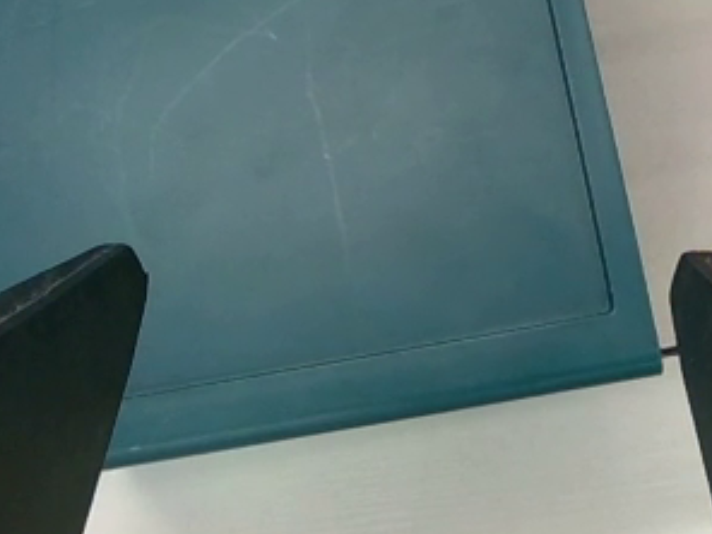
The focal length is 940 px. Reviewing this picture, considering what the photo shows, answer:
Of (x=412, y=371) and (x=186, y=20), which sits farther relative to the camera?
(x=186, y=20)

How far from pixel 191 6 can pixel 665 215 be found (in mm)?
271

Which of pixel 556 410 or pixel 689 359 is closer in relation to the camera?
pixel 689 359

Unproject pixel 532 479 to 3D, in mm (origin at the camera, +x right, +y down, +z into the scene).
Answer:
(80, 95, 431)

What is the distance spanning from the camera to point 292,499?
45.1 centimetres

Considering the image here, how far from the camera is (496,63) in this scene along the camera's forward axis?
22.1 centimetres

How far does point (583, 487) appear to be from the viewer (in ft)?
1.398

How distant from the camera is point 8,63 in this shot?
0.246 m

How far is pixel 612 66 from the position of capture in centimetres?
44.3

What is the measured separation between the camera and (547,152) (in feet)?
0.710

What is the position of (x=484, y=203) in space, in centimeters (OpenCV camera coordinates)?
(3.0, -1.5, 21.8)

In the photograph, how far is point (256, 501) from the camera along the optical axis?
454 mm

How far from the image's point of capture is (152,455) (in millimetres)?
226

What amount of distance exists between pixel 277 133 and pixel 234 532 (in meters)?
0.275

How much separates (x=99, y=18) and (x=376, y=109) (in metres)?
0.078

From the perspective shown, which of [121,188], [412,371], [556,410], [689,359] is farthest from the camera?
[556,410]

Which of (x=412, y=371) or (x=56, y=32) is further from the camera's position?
(x=56, y=32)

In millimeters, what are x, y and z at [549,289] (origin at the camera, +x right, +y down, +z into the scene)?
(44, 5, 212)

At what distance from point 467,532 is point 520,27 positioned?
0.277m

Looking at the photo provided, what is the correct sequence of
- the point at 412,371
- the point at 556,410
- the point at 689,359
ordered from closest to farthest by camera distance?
the point at 689,359 → the point at 412,371 → the point at 556,410

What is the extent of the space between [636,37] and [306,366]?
297mm

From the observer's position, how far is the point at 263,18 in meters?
0.235

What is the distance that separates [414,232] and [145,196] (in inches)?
2.65
